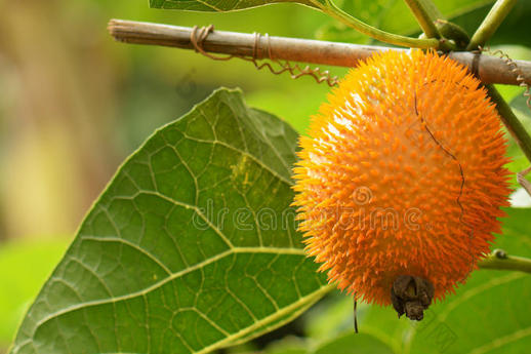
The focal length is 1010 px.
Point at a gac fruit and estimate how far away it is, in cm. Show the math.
Location: (401, 177)
Opposite edges: (372, 302), (432, 53)
Apparent size = sqrt((432 - 372)^2 + (302 - 53)^2) = 256 px
Real size: about 12.0 cm
Distance = focal length * real size / apparent size = 1010 * 12.0 / 256 = 47.3 cm
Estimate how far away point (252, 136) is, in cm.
58.2
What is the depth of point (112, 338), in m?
0.573
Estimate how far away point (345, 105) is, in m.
0.487
